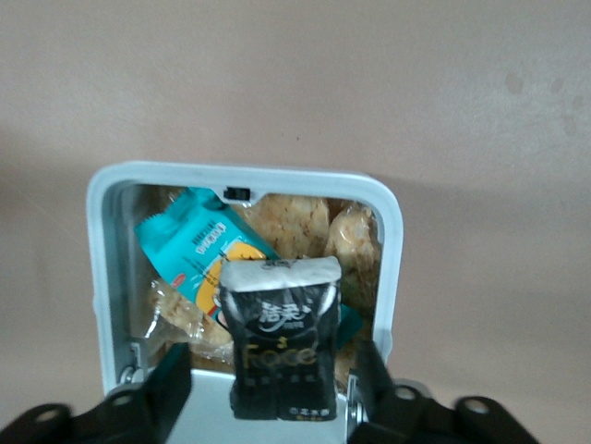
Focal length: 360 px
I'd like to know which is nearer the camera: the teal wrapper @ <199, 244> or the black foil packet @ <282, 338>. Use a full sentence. Weighing the teal wrapper @ <199, 244> against the black foil packet @ <282, 338> for camera distance, the nearer is the black foil packet.
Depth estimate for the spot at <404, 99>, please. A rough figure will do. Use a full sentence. The distance between the lens and the spot at <404, 99> is 252 mm.
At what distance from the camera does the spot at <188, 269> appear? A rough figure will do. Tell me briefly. The camera depth at the spot at <188, 269> is 177 mm.
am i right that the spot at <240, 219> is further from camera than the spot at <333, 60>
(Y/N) N.
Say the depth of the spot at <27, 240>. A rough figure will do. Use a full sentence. By my estimate, the spot at <27, 240> is 328 mm from the camera.
